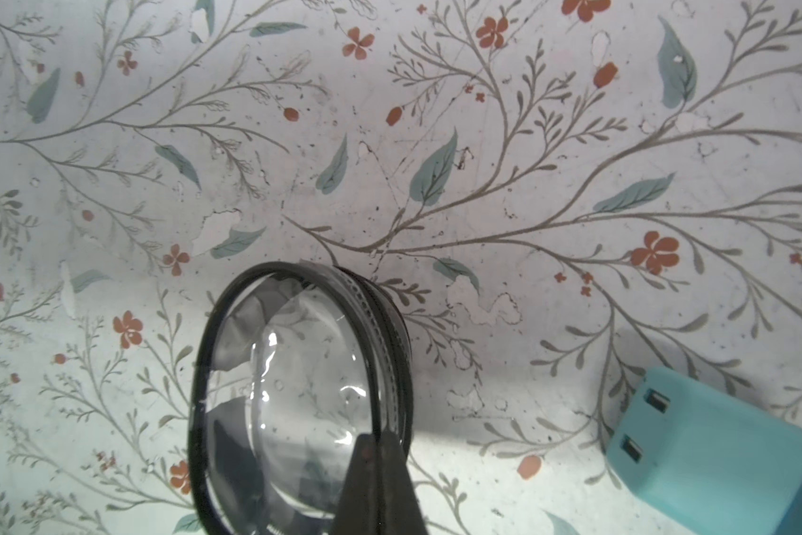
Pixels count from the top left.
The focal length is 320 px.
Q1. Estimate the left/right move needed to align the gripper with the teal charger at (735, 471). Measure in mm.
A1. 100 millimeters right or so.

